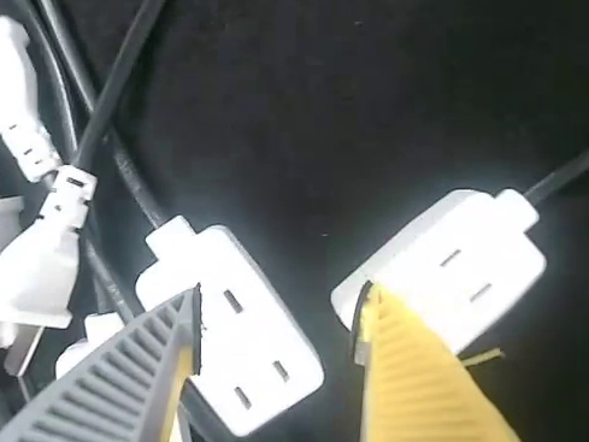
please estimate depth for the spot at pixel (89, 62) The depth is 150 mm.
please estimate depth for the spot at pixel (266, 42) The depth is 154 mm.
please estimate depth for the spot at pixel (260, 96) The depth is 155 mm.
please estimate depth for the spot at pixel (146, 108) The depth is 153 mm.
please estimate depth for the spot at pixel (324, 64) The depth is 156 mm.
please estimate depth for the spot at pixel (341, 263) The depth is 160 mm.
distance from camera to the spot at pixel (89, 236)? 143 mm.
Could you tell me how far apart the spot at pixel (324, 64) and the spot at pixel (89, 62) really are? 66 mm or so.
